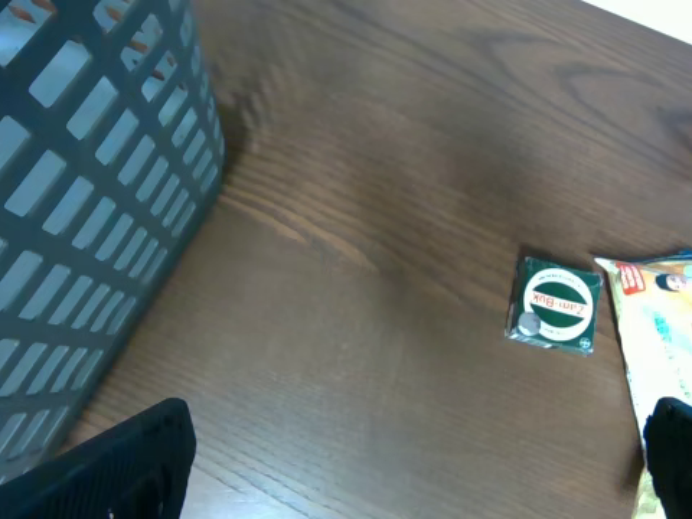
In the direction the gripper is pointing, how far off is the green packet? Reply in plain English. Approximately 0.240 m.
I need to center on the green packet. Shift left or right? Reply in plain English. Looks like right.
